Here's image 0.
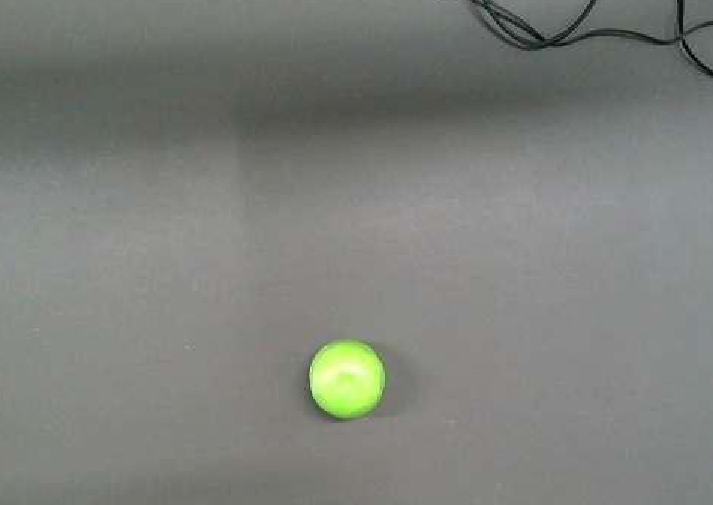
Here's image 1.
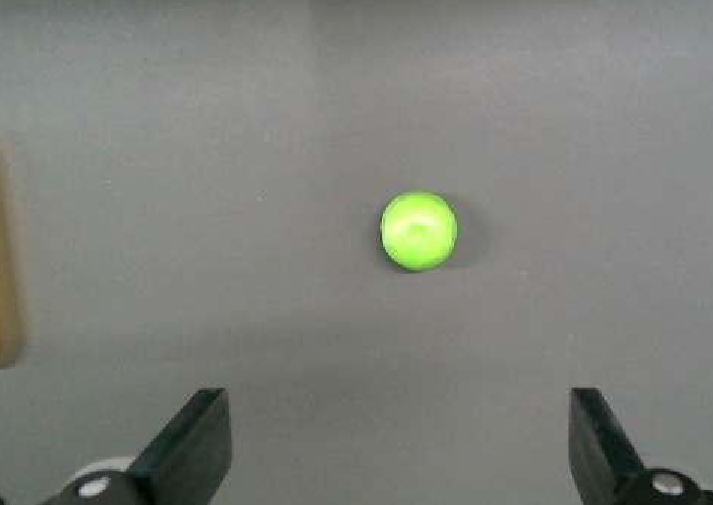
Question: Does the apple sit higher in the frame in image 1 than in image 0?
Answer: yes

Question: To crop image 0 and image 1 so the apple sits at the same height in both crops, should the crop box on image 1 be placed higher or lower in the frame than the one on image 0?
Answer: higher

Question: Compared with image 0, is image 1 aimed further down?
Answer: yes

